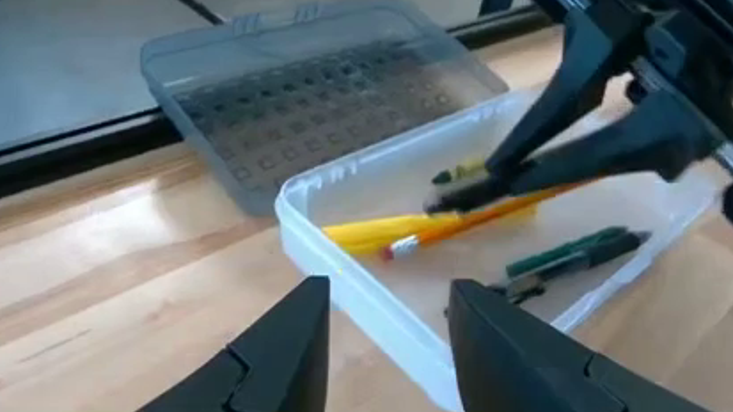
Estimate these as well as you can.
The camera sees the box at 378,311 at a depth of 24cm.
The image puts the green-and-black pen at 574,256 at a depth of 30cm.
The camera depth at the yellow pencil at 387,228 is 29cm.
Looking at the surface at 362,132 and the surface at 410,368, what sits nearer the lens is the surface at 410,368.
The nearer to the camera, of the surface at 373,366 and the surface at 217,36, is the surface at 373,366.
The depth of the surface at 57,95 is 201cm.
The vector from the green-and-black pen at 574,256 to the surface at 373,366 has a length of 13cm.
